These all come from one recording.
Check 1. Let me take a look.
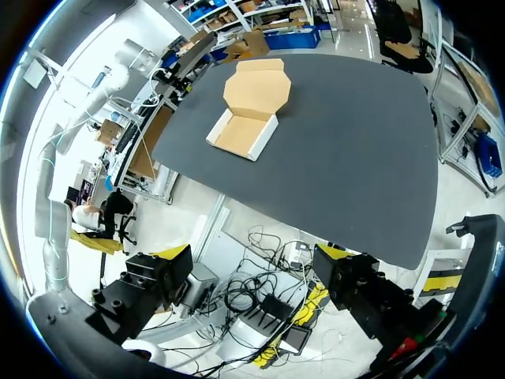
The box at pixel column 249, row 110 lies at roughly 20 inches from the camera.
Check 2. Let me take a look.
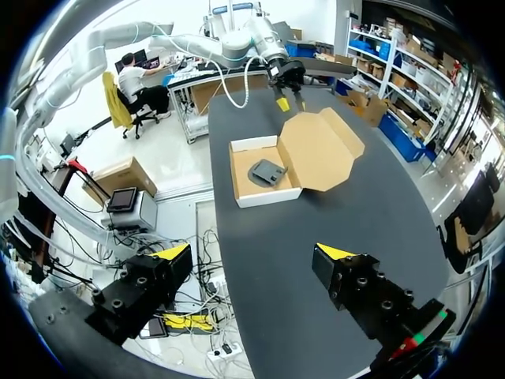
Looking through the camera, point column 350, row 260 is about 3 inches away.
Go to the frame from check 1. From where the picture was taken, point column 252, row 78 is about 18 inches away.
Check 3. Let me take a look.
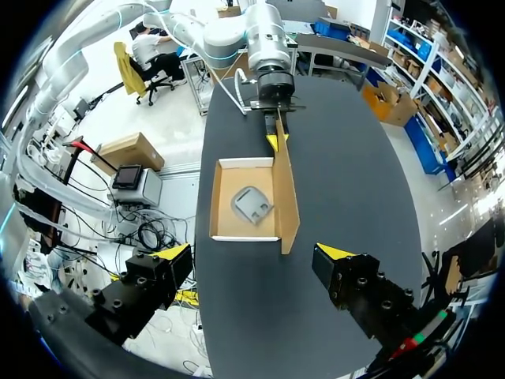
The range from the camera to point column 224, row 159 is 18 inches.
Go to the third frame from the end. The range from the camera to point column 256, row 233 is 46 inches.
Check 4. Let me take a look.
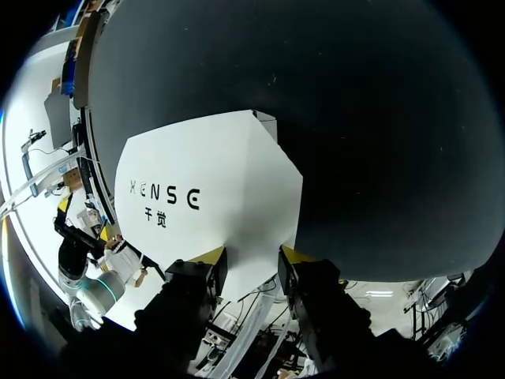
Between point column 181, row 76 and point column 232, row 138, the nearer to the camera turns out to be point column 232, row 138.
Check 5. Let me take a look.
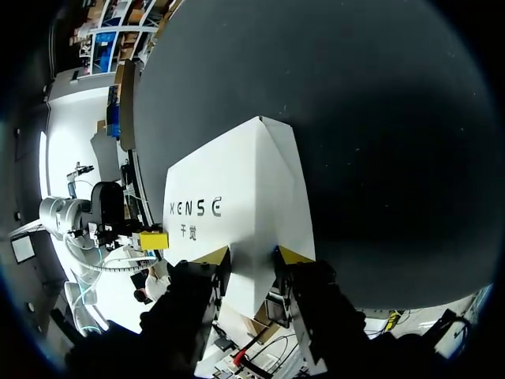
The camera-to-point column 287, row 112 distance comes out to 5 inches.
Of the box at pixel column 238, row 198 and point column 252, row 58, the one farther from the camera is point column 252, row 58.
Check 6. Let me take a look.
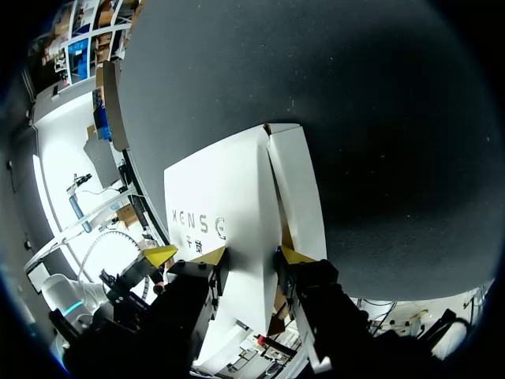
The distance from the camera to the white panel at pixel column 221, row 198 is 4 inches.
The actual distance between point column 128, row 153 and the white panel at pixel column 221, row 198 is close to 55 inches.
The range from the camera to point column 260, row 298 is 4 inches.
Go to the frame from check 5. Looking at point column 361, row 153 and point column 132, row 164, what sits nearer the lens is point column 361, row 153.
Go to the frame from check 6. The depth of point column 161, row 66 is 7 inches.
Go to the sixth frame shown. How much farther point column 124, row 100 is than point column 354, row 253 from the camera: 11 inches.
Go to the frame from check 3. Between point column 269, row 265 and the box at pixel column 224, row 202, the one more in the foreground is point column 269, row 265.
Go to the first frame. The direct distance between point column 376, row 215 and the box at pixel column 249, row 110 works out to 19 inches.
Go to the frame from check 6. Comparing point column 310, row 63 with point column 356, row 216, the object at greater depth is point column 356, row 216.
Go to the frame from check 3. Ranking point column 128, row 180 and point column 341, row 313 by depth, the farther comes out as point column 128, row 180.
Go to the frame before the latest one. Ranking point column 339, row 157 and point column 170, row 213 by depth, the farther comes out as point column 170, row 213.
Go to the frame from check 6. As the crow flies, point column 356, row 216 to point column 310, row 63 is 5 inches.
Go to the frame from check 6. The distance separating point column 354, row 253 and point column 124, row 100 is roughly 30 inches.
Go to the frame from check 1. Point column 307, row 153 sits 16 inches from the camera.
